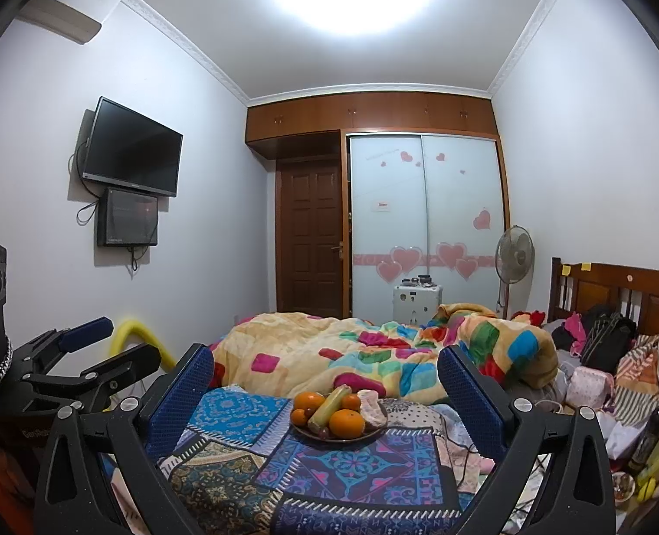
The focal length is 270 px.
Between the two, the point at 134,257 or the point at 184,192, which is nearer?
the point at 134,257

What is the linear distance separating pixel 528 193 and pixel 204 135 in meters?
2.631

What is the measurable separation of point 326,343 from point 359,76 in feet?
7.771

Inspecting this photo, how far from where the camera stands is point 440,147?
2.151 m

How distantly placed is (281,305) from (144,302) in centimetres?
195.4

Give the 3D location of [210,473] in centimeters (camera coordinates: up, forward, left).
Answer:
(-31.7, 29.2, 18.3)

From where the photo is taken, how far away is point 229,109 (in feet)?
6.888

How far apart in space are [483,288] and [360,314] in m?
1.151

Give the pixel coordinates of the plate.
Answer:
(367, 435)

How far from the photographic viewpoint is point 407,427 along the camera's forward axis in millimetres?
435

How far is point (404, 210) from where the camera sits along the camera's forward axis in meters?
2.270

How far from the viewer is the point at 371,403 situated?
0.474 meters

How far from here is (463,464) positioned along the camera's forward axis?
30.9 centimetres

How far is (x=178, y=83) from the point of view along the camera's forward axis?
1357 mm

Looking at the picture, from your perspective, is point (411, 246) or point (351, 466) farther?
point (411, 246)

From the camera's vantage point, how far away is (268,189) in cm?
311.9

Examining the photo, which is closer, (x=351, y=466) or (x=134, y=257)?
(x=351, y=466)

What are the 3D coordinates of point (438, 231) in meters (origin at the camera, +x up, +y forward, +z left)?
(0.316, 2.206, -0.958)
